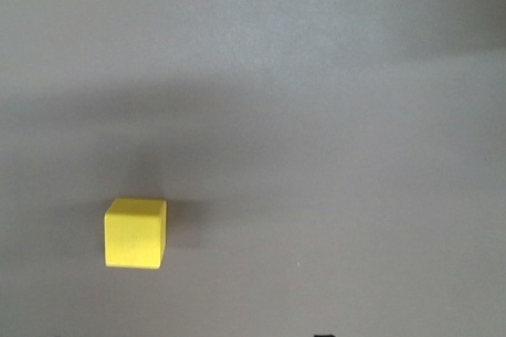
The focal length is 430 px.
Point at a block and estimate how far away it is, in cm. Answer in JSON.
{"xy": [134, 233], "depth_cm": 37.2}
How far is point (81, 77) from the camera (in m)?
0.384
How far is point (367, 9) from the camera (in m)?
0.367
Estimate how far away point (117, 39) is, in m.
0.375
